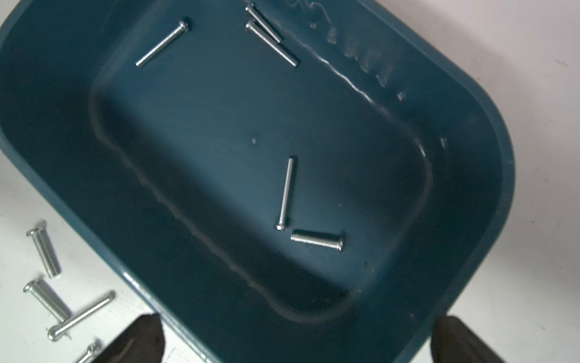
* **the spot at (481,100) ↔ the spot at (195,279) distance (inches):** 7
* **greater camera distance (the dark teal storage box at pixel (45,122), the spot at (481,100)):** dark teal storage box at pixel (45,122)
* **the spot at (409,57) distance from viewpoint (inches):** 6
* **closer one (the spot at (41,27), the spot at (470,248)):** spot at (470,248)
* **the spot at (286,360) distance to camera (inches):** 7
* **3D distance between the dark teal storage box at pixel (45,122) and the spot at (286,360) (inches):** 7
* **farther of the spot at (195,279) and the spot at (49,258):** spot at (49,258)
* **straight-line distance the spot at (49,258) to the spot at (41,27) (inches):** 5
